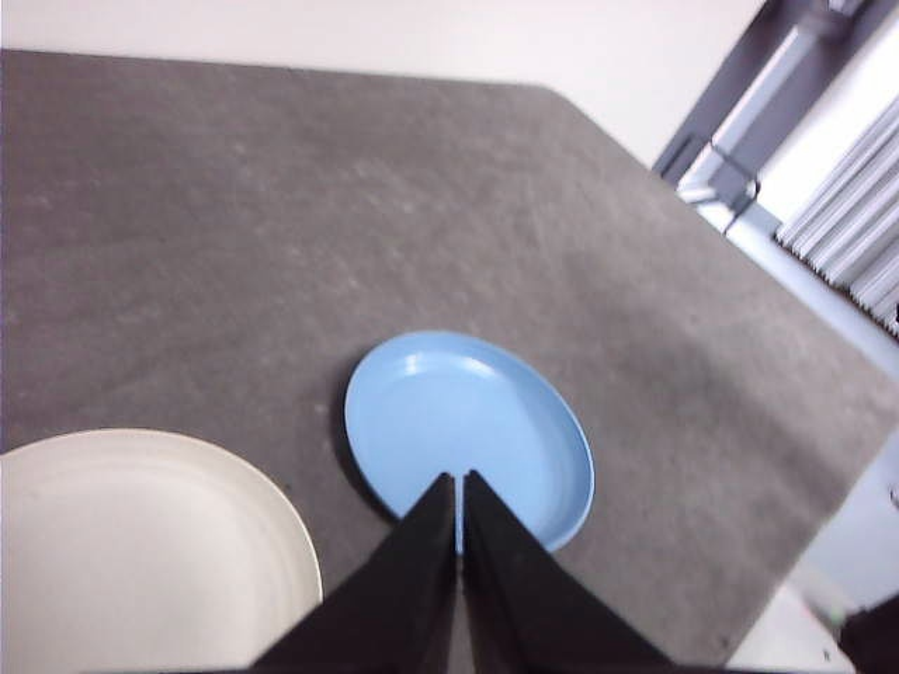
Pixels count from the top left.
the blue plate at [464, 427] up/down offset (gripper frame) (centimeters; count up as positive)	-17
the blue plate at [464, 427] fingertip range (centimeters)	39
